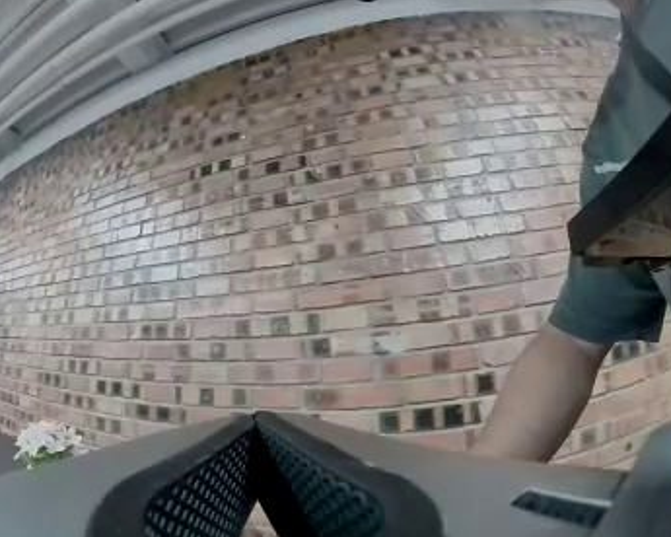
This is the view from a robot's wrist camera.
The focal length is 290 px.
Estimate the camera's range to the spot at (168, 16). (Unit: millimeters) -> About 930 mm.
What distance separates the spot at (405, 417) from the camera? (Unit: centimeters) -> About 64.2 cm.
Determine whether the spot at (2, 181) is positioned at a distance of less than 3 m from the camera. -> Yes.
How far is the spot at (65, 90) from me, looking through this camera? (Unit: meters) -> About 1.372 m.
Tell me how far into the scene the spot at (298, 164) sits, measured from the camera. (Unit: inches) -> About 34.2 in.
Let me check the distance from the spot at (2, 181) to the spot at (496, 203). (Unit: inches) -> About 113.3 in.
